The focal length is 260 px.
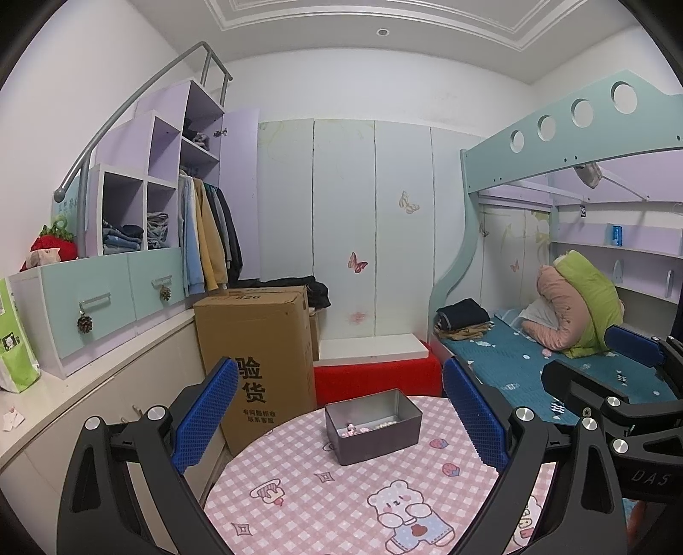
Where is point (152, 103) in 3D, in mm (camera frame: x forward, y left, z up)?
(864, 1016, 970)

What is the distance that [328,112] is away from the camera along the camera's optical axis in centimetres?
149.4

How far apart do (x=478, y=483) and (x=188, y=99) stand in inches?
74.07

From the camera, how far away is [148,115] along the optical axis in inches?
26.80

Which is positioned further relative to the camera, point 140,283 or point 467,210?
point 467,210

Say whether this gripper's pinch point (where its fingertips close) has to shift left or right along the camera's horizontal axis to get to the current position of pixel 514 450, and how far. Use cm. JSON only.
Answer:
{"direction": "right", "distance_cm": 5.1}

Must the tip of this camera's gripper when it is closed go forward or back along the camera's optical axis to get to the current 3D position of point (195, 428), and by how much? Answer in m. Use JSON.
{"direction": "back", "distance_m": 0.058}

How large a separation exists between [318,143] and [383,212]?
0.622 meters

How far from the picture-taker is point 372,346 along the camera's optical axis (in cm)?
159.1

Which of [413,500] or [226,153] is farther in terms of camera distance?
[226,153]

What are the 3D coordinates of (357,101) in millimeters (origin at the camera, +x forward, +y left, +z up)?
(1486, -95, 1266)

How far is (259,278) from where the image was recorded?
1.635m

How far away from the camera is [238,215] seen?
149.9cm

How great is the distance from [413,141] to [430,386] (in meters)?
1.587

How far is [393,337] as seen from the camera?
5.641ft

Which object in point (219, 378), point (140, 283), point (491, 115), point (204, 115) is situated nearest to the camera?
point (219, 378)

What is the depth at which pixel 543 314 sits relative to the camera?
1.287m

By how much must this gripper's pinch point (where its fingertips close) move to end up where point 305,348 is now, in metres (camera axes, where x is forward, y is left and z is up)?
(0.939, 0.156, -0.221)

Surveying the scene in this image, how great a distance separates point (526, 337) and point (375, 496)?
5.173 ft

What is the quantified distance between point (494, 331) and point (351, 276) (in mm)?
1032

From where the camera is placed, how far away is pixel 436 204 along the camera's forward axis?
5.335ft

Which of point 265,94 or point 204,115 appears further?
point 265,94

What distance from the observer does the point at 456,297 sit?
1729 millimetres

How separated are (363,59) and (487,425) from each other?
2196mm

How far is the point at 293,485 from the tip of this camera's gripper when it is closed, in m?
0.321

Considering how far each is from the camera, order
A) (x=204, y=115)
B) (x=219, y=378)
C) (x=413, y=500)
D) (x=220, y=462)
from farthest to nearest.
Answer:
(x=204, y=115) > (x=220, y=462) > (x=413, y=500) > (x=219, y=378)

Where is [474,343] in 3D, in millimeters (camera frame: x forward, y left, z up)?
(1406, -781, -338)
